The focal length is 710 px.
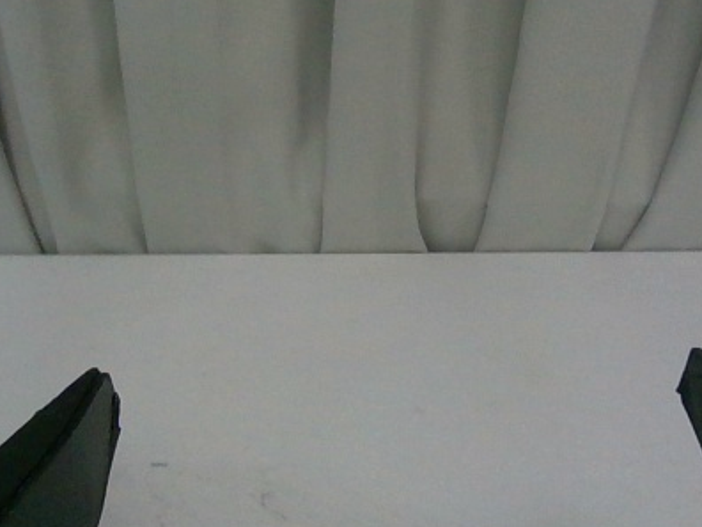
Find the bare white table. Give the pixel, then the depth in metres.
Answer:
[385, 366], 0.484 metres

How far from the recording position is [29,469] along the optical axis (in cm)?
7.7

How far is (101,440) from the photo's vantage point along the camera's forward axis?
95 millimetres

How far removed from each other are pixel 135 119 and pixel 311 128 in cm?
12.5

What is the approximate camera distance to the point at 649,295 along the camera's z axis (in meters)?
0.56

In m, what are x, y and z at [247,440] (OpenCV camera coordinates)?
(-0.062, 0.105, 0.426)

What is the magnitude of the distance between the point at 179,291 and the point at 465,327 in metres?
0.22

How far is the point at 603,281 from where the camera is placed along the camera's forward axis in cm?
57.5

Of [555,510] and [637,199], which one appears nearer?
[555,510]

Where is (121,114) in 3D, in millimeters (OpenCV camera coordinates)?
(-167, -108, 498)

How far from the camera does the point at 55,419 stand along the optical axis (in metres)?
0.09

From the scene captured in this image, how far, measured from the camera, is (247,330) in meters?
0.51

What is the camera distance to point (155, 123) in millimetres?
485

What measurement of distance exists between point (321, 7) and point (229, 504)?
0.31m

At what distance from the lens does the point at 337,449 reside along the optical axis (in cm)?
42.2

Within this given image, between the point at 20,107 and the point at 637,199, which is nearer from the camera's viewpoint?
the point at 20,107

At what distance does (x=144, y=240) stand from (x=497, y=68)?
0.31m

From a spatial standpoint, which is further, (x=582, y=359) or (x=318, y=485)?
(x=582, y=359)
